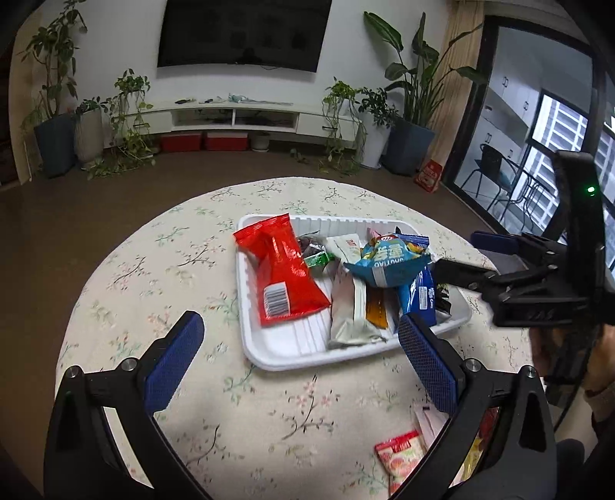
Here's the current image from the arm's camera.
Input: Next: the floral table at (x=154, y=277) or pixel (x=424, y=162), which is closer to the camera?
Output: Should be the floral table at (x=154, y=277).
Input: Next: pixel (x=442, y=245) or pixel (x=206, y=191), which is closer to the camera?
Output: Should be pixel (x=442, y=245).
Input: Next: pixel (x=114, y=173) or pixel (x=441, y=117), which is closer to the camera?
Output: Should be pixel (x=114, y=173).
